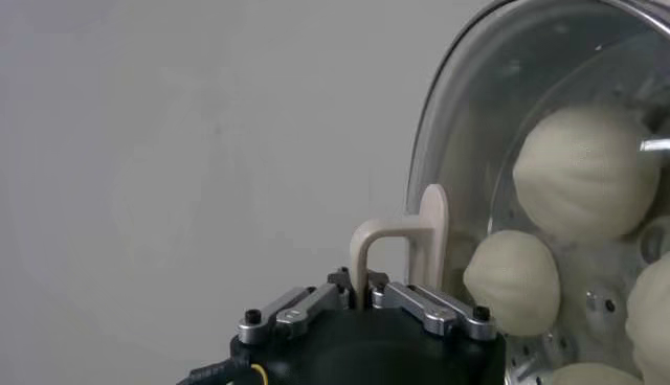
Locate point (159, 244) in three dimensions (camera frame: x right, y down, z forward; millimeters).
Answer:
(-250, 68, 479)

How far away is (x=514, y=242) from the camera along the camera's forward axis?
0.808ft

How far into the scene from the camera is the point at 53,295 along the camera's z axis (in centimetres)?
47.4

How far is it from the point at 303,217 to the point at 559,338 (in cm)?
33.6

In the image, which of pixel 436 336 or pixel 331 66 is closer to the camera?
pixel 436 336

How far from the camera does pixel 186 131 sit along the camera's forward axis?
477 mm

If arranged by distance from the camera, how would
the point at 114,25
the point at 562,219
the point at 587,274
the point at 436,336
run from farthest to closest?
the point at 114,25, the point at 587,274, the point at 562,219, the point at 436,336

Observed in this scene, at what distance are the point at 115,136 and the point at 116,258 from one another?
6.70 inches

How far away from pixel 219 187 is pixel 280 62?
0.641 ft

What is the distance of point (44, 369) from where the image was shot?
475 mm

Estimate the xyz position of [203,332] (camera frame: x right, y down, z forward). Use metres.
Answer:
(-0.192, 0.194, 0.486)

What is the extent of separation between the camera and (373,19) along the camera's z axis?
19.10 inches

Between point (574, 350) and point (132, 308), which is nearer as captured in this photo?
point (574, 350)

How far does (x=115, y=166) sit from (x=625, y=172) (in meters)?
0.54

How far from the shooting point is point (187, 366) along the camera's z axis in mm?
486

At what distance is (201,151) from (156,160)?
6.3 centimetres

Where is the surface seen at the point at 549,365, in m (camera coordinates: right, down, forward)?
(0.149, 0.120, 0.241)

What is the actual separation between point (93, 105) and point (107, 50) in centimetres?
7.7

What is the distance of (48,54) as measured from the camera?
46.4cm

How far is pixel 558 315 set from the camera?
0.23m

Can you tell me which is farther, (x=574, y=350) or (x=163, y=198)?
(x=163, y=198)

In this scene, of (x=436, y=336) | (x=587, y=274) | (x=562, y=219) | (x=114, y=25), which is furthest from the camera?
(x=114, y=25)

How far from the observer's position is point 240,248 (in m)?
0.49
